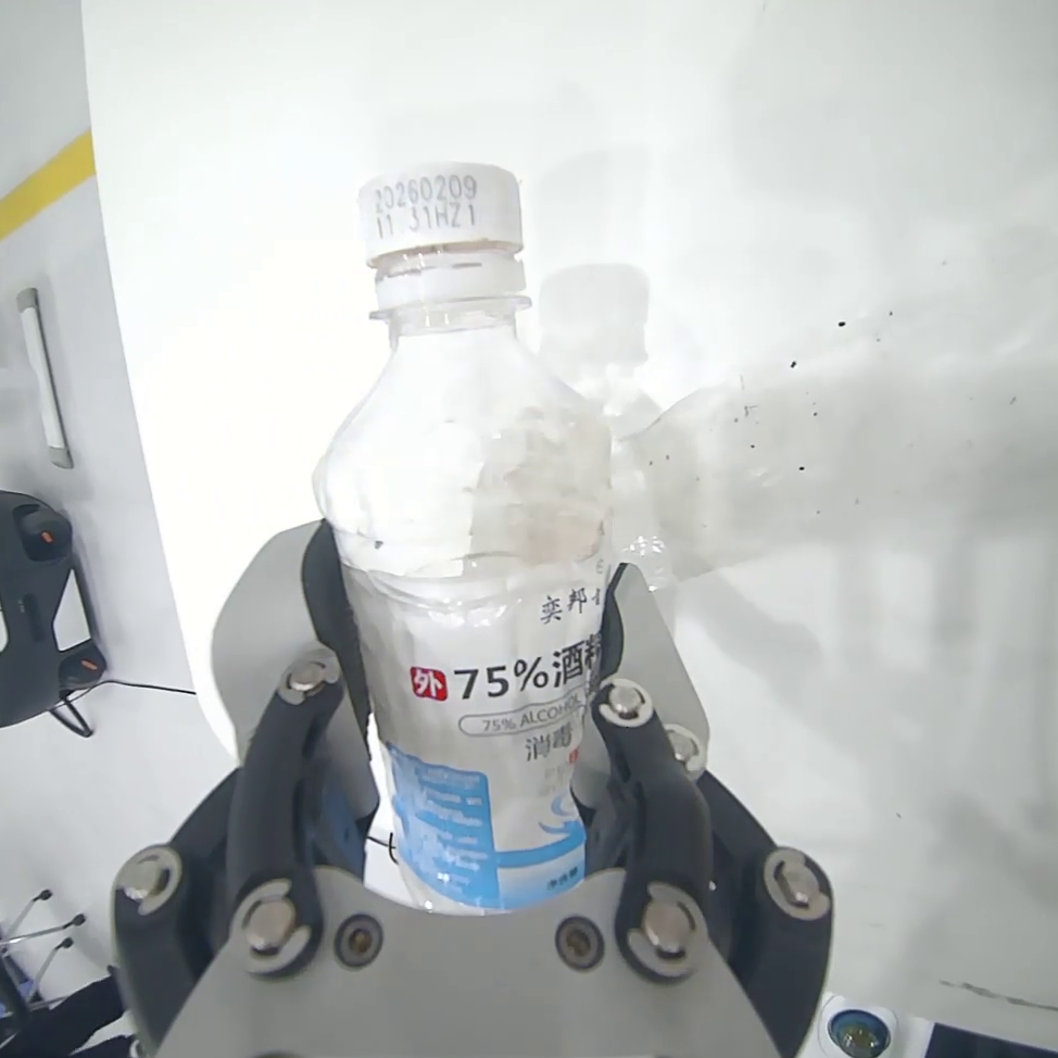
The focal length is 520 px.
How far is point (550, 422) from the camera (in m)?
0.09
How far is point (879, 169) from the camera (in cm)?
10.4
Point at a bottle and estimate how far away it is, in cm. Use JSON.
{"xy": [460, 487], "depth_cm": 8.8}
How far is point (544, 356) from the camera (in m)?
0.15
